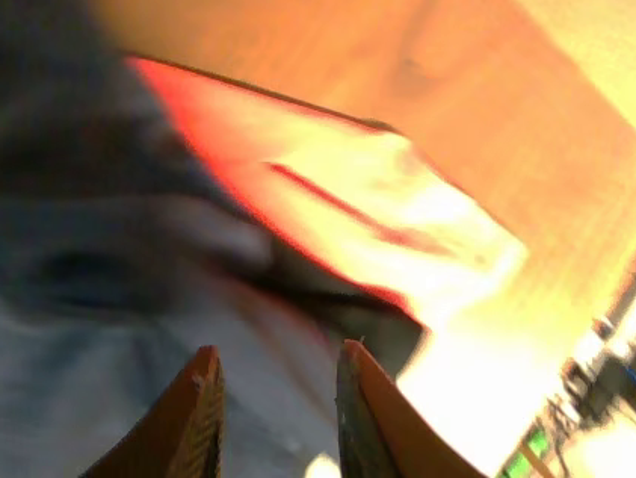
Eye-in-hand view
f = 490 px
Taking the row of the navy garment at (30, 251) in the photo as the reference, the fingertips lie below it.
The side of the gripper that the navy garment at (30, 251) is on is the left.
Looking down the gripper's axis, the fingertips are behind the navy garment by 15 cm.
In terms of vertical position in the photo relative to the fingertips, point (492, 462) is further down.
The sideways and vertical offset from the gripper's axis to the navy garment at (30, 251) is 13 cm left and 6 cm down.
